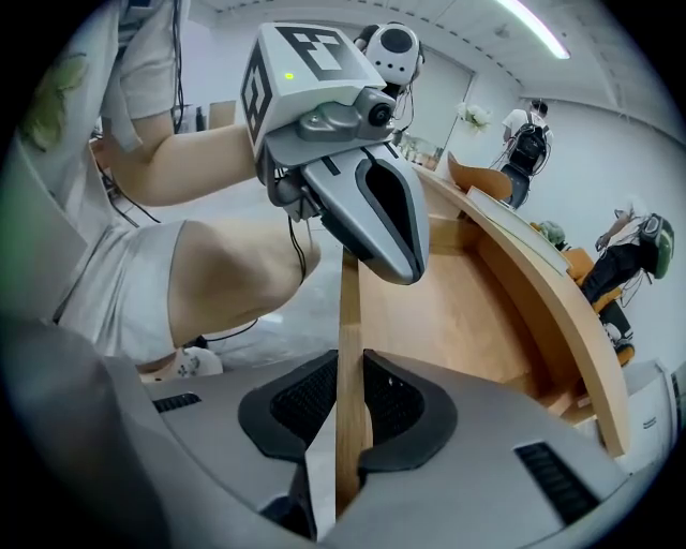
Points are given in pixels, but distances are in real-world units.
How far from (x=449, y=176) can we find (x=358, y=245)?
22.73 inches

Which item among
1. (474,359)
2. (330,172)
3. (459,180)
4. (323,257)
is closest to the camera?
(330,172)

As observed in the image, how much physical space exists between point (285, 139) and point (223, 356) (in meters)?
0.533

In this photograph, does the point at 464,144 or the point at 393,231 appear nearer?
the point at 393,231

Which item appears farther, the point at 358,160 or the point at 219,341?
the point at 219,341

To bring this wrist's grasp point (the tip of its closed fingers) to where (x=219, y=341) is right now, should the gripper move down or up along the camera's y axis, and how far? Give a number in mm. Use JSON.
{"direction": "down", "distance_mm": 150}

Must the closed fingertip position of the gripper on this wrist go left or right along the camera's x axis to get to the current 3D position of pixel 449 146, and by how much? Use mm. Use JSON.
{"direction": "right", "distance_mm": 366}

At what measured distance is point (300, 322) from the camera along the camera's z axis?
501mm

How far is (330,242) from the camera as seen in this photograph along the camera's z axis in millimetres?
825

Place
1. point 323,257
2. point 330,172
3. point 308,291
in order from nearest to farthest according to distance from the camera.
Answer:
point 330,172 < point 308,291 < point 323,257

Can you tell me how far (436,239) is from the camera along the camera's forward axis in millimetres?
310

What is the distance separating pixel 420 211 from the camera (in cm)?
11.2

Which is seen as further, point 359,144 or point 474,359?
point 474,359

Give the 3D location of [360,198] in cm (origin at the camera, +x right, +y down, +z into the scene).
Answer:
(0.6, -4.4, 8.9)

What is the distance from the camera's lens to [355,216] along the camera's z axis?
86mm

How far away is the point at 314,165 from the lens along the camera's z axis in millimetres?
83

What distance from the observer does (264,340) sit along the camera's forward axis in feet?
1.414

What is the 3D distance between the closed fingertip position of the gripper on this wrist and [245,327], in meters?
0.476

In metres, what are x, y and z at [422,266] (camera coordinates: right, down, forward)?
(0.050, -0.005, 0.106)

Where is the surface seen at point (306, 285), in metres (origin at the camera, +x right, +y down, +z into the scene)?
(-0.169, 0.047, 0.605)

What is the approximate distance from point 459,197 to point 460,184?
0.212 m

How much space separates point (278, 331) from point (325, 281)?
26.4 centimetres

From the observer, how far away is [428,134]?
2.167 m

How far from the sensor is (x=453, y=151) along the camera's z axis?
43.3cm

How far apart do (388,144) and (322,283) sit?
561 millimetres

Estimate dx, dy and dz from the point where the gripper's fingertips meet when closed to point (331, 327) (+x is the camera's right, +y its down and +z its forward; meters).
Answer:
(-0.053, 0.124, 0.406)

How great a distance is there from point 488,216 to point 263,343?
1.991 ft
